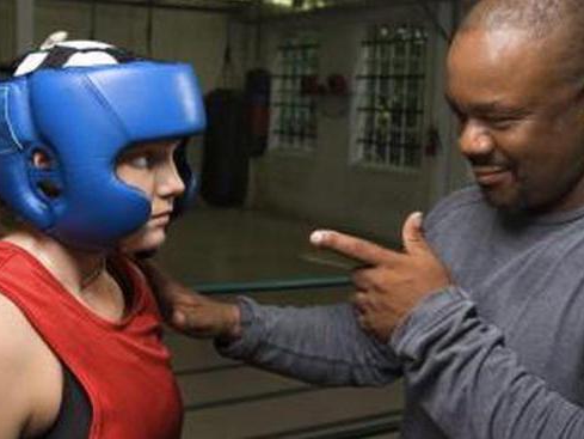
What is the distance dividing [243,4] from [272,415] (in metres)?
8.51

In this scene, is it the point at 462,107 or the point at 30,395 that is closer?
the point at 30,395

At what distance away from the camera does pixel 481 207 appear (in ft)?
4.03

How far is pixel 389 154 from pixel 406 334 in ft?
28.1

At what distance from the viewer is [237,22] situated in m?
11.5

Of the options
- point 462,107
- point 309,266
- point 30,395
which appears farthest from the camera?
point 309,266

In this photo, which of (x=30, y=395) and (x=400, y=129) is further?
(x=400, y=129)

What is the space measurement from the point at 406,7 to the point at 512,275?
7.87 m

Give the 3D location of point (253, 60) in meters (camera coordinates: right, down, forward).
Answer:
(-0.55, -2.28, 11.52)

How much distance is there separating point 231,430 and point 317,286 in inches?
70.4

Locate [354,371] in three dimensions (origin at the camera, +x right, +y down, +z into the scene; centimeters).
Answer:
(10, 25, 134)

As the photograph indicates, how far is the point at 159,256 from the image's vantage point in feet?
25.1

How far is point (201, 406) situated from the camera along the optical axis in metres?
1.96

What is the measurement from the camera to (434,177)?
8193mm

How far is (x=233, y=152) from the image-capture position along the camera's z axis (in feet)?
30.4

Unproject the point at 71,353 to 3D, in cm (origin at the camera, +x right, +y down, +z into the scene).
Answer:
(-25, 15, 92)

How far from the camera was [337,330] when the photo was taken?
4.39 ft

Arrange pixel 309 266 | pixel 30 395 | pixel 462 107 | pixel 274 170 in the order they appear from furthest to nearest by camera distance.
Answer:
pixel 274 170, pixel 309 266, pixel 462 107, pixel 30 395

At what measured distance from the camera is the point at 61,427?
2.96 ft

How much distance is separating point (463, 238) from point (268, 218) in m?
9.91

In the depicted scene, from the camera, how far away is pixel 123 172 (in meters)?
0.94

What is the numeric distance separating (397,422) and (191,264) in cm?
545

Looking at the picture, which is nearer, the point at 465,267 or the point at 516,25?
the point at 516,25
